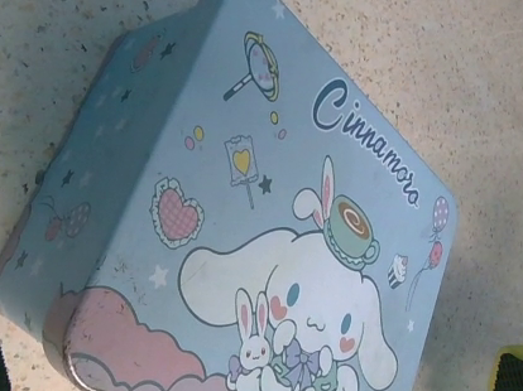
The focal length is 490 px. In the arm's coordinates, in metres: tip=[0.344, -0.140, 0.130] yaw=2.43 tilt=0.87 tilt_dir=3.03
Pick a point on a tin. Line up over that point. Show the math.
Tin: at (252, 251)
Where the gripper would land: (123, 319)
Offset right in the picture ~ 0.045 m
Offset up in the picture ~ 0.012 m
Picture right, in the arm's axes = (cos(yaw), sin(yaw)) = (cos(2.43), sin(2.43)) = (-0.757, 0.653)
Picture up, in the arm's axes = (-sin(yaw), cos(yaw)) = (-0.653, -0.757)
Move = offset right * picture right + offset up * picture up = 0.045 * (-0.757, 0.653) + 0.012 * (-0.653, -0.757) = (-0.042, 0.020) m
New position = tip + move = (0.344, -0.140) + (-0.042, 0.020) = (0.302, -0.120) m
Distance to move = sqrt((-0.042)**2 + 0.020**2) = 0.047 m
Lined up before the move (within 0.02 m)? 0.047 >= 0.02, so no
